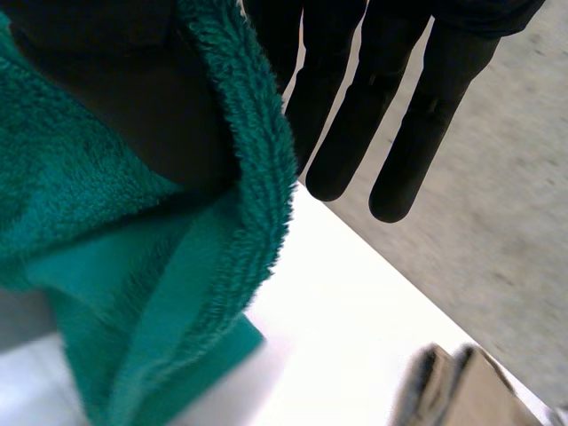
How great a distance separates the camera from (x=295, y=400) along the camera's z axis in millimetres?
265

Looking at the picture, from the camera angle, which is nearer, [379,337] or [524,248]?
[379,337]

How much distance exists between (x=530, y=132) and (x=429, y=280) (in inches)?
11.19

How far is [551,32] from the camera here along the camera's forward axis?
0.49 metres

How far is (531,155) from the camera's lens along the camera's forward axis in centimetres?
52.3

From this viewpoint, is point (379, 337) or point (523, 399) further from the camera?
point (523, 399)

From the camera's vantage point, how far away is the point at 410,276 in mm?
636

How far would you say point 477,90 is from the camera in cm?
54.6

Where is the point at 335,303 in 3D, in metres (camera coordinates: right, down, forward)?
(0.065, 0.111, 0.412)

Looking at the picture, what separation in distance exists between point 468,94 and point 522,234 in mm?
237

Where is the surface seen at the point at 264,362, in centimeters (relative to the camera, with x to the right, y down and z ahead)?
(-1.3, 12.2, 27.8)

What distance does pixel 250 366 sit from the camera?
266mm

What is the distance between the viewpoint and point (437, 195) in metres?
0.59

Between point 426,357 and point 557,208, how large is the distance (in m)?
0.33

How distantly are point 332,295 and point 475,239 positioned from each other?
12.10 inches

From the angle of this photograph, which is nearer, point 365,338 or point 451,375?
point 451,375

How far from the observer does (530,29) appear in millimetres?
504

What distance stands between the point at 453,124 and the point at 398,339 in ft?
1.17

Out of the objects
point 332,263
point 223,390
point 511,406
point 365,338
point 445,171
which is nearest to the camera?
point 223,390

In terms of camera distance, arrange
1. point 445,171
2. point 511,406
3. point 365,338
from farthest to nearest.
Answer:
point 445,171 > point 365,338 > point 511,406

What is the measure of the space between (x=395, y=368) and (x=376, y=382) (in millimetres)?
47

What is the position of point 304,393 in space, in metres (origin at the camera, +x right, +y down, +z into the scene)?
(0.019, 0.146, 0.276)

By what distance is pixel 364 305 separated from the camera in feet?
1.47
